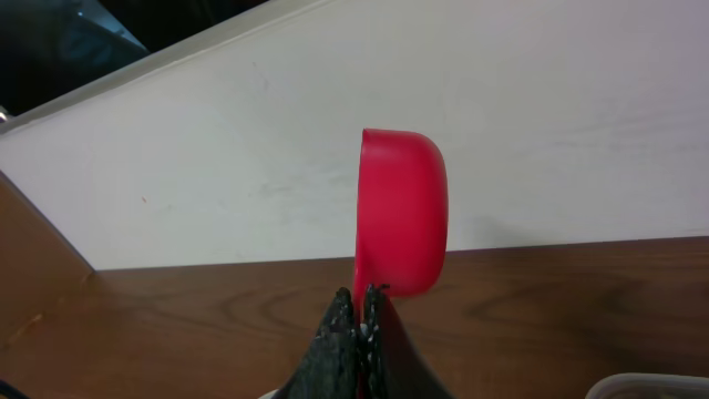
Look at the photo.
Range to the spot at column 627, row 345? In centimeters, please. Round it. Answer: 34
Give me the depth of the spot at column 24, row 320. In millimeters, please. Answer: 777
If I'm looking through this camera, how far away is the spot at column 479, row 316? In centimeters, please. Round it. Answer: 42
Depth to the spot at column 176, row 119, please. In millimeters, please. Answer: 543
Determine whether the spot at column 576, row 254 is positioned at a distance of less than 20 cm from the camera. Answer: No
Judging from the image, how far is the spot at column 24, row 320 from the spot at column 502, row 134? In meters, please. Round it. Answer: 1.02
